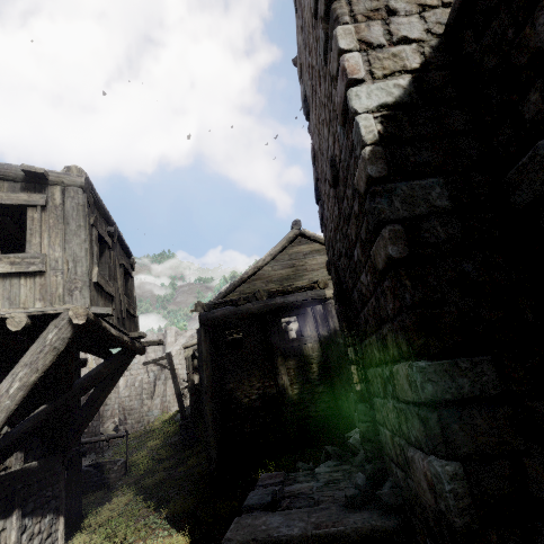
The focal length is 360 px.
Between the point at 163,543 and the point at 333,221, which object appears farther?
the point at 163,543

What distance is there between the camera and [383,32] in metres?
4.06

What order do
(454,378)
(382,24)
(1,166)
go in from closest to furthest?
(454,378) → (382,24) → (1,166)

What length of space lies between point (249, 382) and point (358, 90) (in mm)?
11849

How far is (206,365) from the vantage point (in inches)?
464

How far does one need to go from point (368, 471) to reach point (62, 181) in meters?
7.52

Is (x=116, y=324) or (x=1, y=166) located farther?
(x=116, y=324)

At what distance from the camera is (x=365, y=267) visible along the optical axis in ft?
15.2

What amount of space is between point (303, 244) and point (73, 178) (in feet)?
33.5

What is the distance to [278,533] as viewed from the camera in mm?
4570

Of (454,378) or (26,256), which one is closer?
(454,378)

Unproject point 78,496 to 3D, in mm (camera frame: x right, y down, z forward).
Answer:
(-6017, 6990, 11183)

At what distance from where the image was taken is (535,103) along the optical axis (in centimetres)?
278

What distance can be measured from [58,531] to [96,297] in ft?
21.3

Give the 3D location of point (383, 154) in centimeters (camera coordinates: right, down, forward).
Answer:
(111, -116, 357)

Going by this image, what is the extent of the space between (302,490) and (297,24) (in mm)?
9524

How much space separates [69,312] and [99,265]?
2.34 m

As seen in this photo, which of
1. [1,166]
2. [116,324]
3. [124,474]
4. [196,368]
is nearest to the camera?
[1,166]

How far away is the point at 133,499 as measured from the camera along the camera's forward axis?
12.4 m

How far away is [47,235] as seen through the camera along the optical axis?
21.8 feet

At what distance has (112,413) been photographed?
32255mm

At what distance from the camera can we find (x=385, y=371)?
437cm

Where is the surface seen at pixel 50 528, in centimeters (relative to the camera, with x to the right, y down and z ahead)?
(-527, 612, 855)
